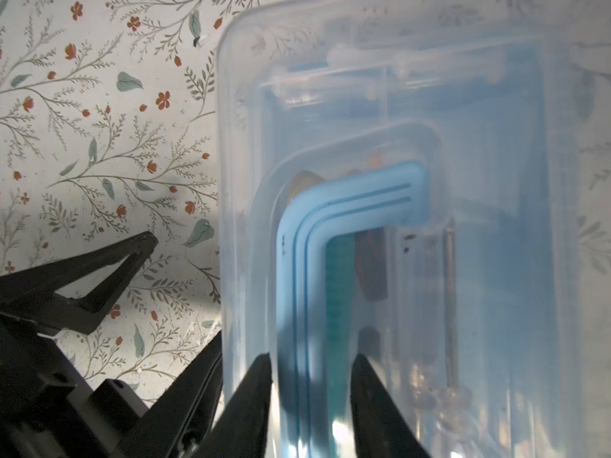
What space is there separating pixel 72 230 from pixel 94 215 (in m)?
0.033

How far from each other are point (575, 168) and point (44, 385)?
32.6 cm

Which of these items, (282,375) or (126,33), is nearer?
(282,375)

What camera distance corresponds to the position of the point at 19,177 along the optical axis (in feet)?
0.952

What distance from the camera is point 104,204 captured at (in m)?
0.265

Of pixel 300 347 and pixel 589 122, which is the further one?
pixel 589 122

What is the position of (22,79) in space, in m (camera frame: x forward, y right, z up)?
(0.287, -0.312, 0.155)

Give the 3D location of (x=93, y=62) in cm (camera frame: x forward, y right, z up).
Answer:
(26.4, -21.7, 16.1)

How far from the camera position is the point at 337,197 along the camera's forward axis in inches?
3.63

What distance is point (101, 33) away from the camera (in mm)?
262

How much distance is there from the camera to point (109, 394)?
153mm

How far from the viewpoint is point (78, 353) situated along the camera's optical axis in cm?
27.6

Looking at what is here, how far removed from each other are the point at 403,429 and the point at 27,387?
0.159 m

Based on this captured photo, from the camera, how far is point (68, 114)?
27.3 centimetres

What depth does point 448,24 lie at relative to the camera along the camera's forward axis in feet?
0.619

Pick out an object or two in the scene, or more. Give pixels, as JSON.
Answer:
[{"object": "arched handle", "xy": [354, 194]}]

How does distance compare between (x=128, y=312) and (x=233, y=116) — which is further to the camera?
(x=128, y=312)

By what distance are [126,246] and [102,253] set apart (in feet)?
0.044
